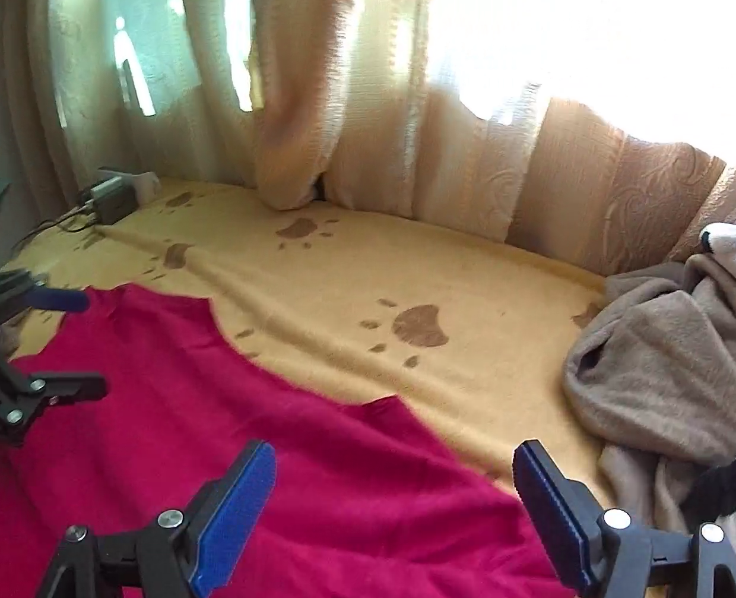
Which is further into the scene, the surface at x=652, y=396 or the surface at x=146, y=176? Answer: surface at x=146, y=176
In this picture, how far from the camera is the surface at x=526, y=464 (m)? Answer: 0.089
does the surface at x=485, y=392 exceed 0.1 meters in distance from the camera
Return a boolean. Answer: True
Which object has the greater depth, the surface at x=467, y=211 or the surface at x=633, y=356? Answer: surface at x=467, y=211
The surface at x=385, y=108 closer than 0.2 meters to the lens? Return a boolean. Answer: False
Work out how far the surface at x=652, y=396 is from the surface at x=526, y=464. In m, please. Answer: 0.144
